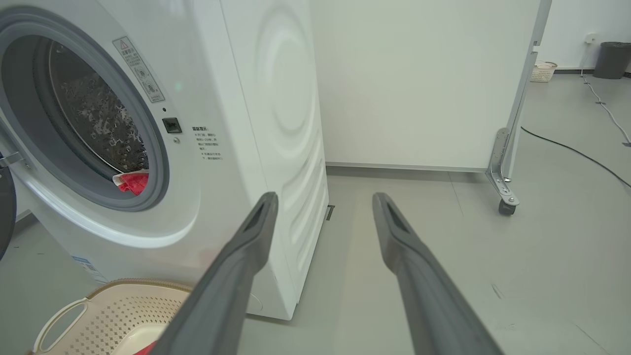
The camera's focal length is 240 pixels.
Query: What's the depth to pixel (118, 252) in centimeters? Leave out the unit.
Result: 55
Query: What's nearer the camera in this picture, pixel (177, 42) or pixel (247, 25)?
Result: pixel (177, 42)
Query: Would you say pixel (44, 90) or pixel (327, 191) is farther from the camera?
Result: pixel (327, 191)
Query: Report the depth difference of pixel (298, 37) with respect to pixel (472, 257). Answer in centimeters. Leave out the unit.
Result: -17
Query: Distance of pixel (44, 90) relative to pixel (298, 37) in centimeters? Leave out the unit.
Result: 52
